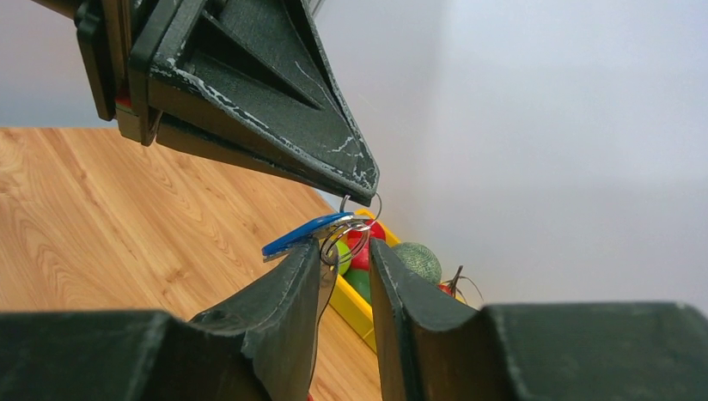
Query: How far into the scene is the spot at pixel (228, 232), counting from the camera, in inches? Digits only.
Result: 24.3
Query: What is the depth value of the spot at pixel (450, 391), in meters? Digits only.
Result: 0.047
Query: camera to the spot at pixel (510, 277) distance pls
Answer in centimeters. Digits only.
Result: 71.5
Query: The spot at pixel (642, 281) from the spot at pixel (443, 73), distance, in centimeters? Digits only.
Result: 49.9
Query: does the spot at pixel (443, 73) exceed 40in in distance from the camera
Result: No.
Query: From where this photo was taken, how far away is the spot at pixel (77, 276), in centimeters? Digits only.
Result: 42.0
